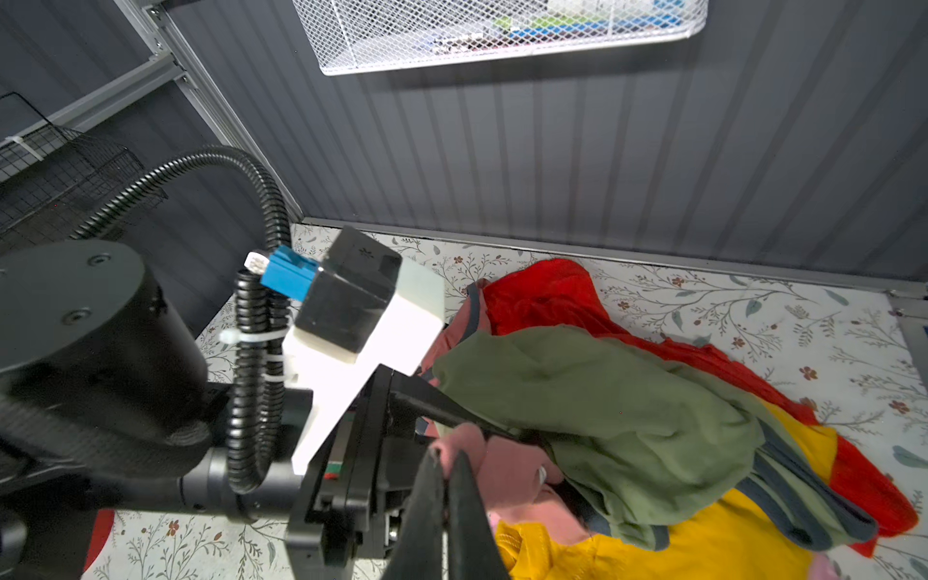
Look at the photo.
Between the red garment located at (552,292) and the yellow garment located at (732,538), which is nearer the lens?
The yellow garment, by the look of it.
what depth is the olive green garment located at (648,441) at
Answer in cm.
About 26.3 cm from the camera.
